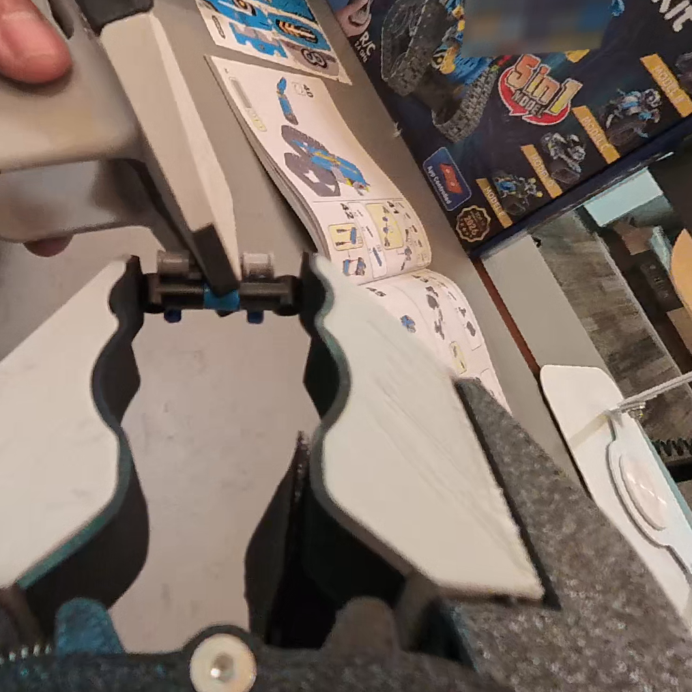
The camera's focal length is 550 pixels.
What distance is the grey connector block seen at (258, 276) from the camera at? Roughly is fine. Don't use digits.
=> thirteen centimetres
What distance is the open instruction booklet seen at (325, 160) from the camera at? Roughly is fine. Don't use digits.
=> thirty-nine centimetres
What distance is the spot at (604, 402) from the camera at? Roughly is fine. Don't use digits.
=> fifty-eight centimetres
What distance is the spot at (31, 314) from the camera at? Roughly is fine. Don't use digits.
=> nineteen centimetres
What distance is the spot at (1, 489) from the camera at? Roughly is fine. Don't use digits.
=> seven centimetres
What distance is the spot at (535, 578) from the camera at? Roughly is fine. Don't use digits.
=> seven centimetres
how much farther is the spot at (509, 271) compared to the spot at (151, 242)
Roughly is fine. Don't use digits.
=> thirty-two centimetres
